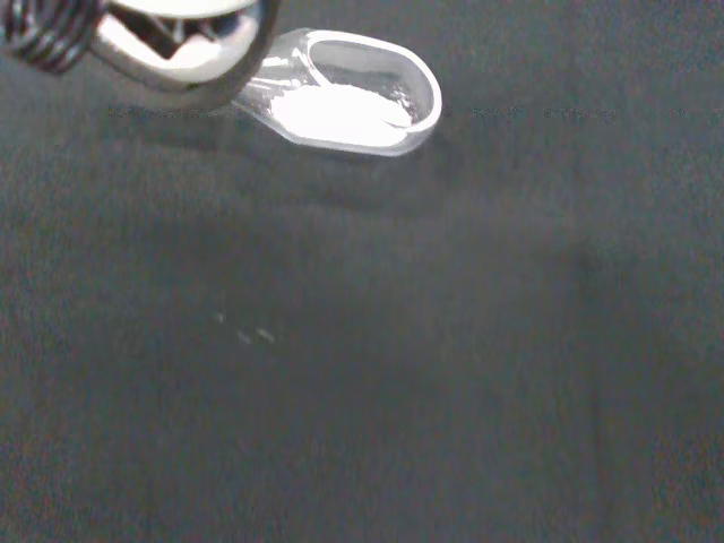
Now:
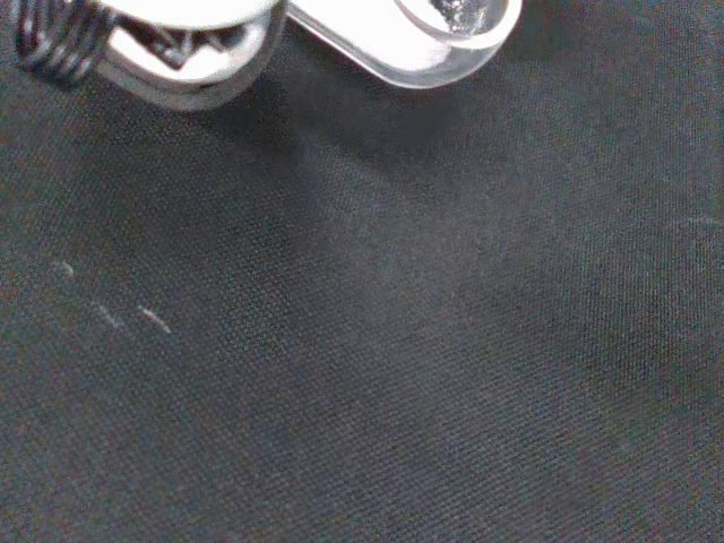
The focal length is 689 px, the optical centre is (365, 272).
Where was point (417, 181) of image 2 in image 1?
[394, 235]
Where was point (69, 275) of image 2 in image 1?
[222, 320]
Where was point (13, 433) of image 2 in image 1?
[213, 400]
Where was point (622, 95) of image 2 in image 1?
[514, 154]
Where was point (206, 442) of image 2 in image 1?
[303, 391]
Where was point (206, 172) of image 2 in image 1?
[278, 253]
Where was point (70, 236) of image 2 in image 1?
[218, 301]
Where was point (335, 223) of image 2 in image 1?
[351, 268]
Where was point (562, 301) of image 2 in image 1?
[485, 288]
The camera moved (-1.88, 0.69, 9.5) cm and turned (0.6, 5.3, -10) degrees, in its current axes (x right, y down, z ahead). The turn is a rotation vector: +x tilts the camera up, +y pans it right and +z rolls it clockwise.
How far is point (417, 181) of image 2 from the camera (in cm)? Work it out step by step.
Same point in image 1: (394, 235)
Lens distortion: small
Without the rotation = (394, 235) rotated by (-0.6, -5.3, 10) degrees = (336, 242)
Parallax in x = 336 - 417 = -81 px
Pixels from centre = 336 - 365 = -29 px
Depth = (focal length * move right - pixels from centre * move ahead) / parallax = (689 * (-1.88) - (-29) * 9.5) / (-81) = (-1295.32 - (-275.5)) / (-81) = -1019.82 / (-81) = 12.6 cm
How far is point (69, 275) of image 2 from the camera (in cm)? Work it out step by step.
Same point in image 1: (222, 320)
Lens distortion: small
Without the rotation = (222, 320) rotated by (-0.6, -5.3, 10) degrees = (147, 297)
Parallax in x = 147 - 69 = 78 px
Pixels from centre = 147 - 365 = -218 px
Depth = (focal length * move right - pixels from centre * move ahead) / parallax = (689 * (-1.88) - (-218) * 9.5) / 78 = (-1295.32 - (-2071)) / 78 = 775.68 / 78 = 9.9 cm
